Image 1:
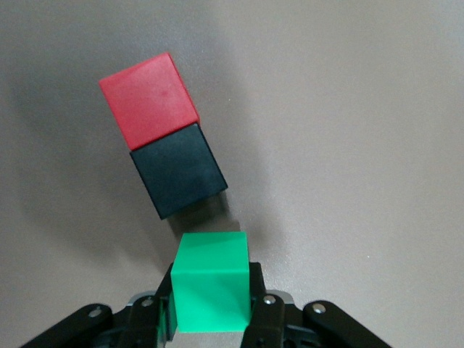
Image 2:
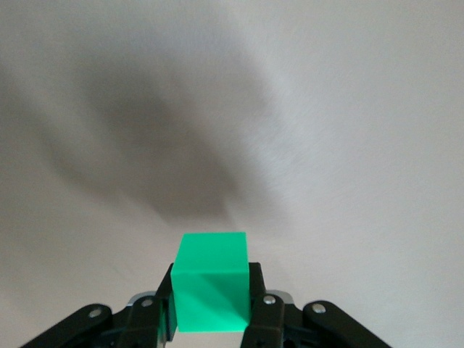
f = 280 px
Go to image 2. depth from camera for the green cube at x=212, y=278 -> approx. 12.6 cm
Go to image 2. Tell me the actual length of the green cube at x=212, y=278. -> approx. 5.0 cm
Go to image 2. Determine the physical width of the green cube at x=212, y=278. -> approx. 3.5 cm
